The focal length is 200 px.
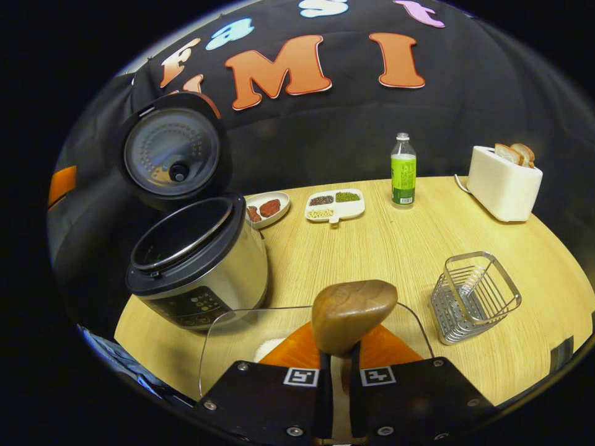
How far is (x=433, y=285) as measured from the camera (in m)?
0.24

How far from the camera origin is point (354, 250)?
1.225 feet

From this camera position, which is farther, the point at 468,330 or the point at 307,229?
the point at 307,229

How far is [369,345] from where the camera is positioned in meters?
0.09

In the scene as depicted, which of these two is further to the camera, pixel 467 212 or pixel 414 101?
pixel 414 101

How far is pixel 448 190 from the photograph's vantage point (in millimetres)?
474

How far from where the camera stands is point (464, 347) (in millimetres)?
133

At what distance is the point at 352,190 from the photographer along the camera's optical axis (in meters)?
0.58

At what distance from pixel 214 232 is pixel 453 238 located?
1.400 ft

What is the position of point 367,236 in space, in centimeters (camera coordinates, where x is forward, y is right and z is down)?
(39.9, 14.6, 3.3)

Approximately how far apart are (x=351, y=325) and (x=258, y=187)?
2.650 ft

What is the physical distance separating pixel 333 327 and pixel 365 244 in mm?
328

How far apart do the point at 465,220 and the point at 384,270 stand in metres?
0.27

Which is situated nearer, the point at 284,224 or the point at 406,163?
the point at 406,163

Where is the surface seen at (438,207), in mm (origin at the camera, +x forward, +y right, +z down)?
(417, 358, -50)

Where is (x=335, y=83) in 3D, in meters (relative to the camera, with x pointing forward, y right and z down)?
(0.496, 0.093, -0.528)

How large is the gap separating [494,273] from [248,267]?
398 millimetres

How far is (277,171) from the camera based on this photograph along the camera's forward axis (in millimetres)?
761

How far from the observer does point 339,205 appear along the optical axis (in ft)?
1.70

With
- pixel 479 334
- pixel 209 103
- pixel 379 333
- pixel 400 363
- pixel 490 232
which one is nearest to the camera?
pixel 400 363

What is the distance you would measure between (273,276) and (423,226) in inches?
13.40

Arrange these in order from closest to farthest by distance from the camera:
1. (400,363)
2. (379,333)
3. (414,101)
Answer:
(400,363) → (379,333) → (414,101)

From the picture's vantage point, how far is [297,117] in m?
0.61
